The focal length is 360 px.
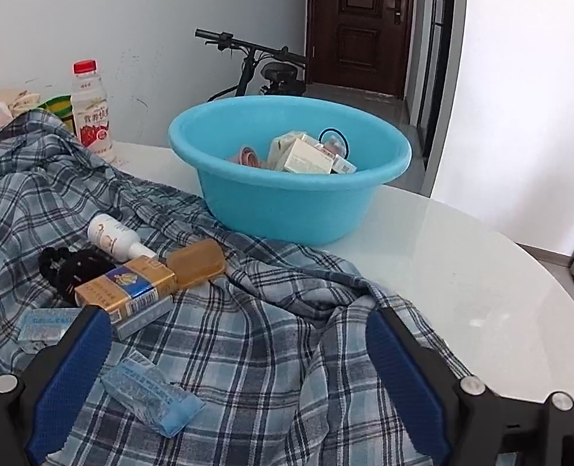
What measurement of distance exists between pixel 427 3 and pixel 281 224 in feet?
10.41

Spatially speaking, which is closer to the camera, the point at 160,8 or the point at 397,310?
the point at 397,310

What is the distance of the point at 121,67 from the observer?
113.0 centimetres

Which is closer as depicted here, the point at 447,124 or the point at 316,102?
the point at 316,102

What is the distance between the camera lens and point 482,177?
4.993 ft

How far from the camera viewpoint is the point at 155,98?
1412 millimetres

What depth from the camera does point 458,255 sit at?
17.57 inches

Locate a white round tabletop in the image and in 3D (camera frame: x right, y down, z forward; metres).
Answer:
(502, 288), at (0.278, 0.073, 0.399)

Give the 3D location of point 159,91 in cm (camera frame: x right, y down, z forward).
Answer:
(-54.6, -62.4, 142.1)

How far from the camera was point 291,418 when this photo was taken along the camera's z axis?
25.5 centimetres

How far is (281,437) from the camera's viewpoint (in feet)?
0.80

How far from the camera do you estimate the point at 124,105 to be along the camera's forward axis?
1.22m

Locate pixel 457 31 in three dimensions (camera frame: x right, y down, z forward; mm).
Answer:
(789, -860, 1287)

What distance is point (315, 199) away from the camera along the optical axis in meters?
0.36

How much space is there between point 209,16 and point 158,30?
48.3 cm

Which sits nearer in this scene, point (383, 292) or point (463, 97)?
point (383, 292)

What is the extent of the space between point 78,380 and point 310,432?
0.19 m

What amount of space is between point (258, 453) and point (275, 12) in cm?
312.2

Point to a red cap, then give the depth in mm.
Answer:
(84, 67), 474 mm
